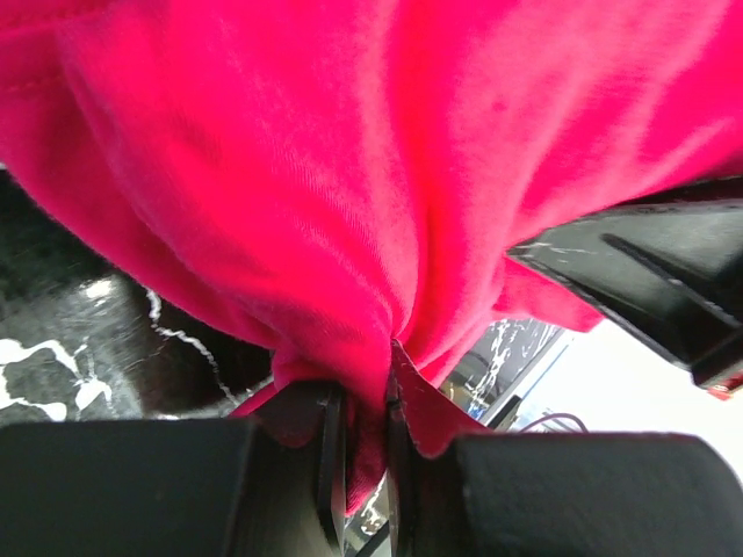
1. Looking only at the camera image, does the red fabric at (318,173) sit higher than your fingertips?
Yes.
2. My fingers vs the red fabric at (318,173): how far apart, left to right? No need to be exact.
Left by 1 cm.
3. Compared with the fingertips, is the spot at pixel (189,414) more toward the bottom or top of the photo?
Bottom.
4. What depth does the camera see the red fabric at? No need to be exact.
10 cm.
